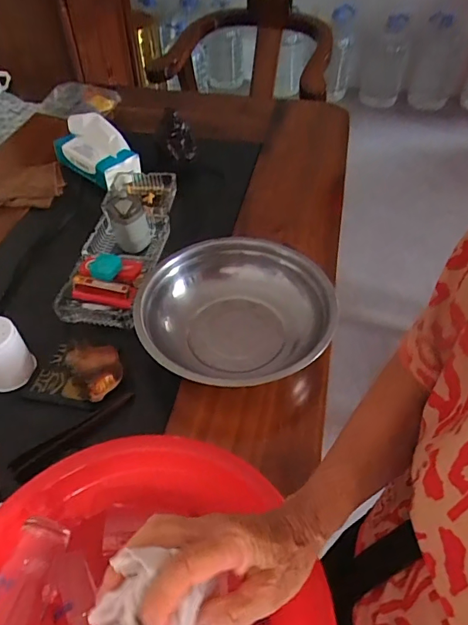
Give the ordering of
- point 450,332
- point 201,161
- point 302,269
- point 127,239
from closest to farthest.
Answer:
1. point 450,332
2. point 302,269
3. point 127,239
4. point 201,161

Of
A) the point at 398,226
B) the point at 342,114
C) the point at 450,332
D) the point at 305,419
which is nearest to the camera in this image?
the point at 450,332

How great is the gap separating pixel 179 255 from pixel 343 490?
428 millimetres

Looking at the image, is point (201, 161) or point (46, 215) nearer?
point (46, 215)

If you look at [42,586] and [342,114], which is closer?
[42,586]

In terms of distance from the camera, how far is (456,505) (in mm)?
282

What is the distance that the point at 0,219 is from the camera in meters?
0.834

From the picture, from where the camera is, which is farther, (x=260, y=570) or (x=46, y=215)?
(x=46, y=215)

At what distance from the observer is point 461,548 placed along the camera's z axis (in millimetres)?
279

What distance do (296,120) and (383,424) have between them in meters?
0.829

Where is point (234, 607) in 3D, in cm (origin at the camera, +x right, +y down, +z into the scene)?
(0.1, 17.4, 27.1)

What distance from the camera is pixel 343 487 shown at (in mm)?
338

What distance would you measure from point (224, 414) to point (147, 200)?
479mm

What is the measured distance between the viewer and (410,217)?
2104 millimetres

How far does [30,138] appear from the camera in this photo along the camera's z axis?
37.94 inches

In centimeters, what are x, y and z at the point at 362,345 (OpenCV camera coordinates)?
(39.1, 9.9, 139.4)

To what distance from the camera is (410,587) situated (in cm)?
33.3

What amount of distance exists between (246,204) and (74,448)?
52.2 centimetres

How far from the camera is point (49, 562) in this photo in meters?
0.404

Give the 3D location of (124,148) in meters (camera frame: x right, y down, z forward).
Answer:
(-0.213, -0.318, 0.890)

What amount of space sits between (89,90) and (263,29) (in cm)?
80.8

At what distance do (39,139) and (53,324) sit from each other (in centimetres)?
47.1

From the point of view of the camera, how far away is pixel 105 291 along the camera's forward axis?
2.180 feet
